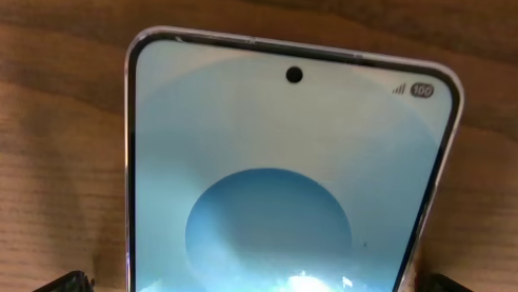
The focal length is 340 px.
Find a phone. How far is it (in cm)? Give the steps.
Position in the image: (289, 134)
Edges: (127, 194), (432, 194)
Apparent size = 432 - 127 = 305 px
Real size ≈ 7.4 cm
Distance from the camera = focal length × real size / apparent size = 340 × 7.4 / 305 = 8.2 cm
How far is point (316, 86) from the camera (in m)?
0.074
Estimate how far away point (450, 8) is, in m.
0.070
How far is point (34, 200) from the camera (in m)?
0.090
